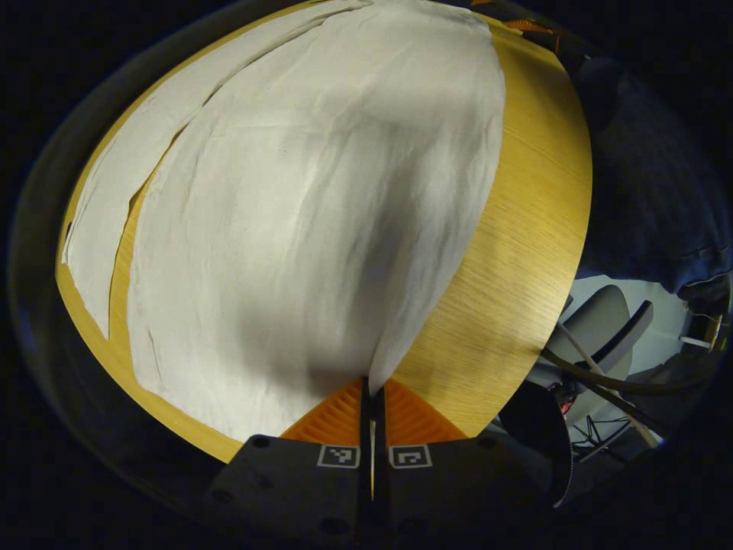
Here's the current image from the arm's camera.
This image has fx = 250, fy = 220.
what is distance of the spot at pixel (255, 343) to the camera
14.6 centimetres.
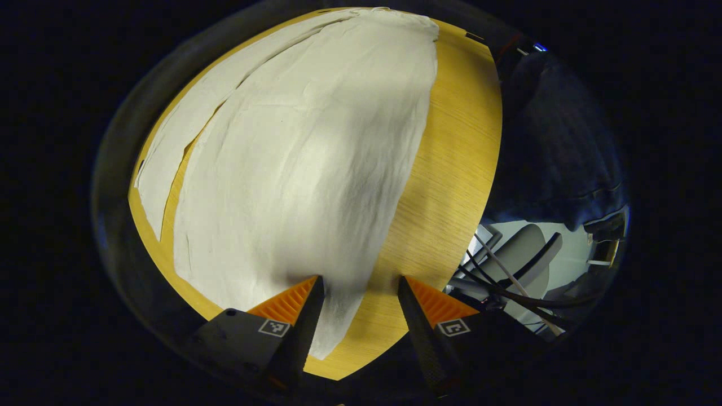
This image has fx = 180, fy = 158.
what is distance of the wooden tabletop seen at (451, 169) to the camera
13.8 centimetres.
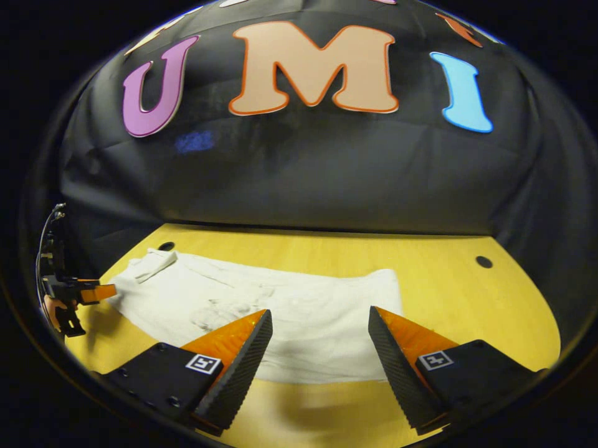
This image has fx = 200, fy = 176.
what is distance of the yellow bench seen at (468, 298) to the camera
26.6 centimetres.
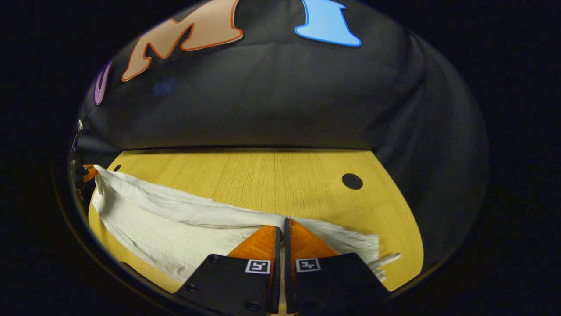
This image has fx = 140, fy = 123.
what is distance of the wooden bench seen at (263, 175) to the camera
31.5 centimetres.
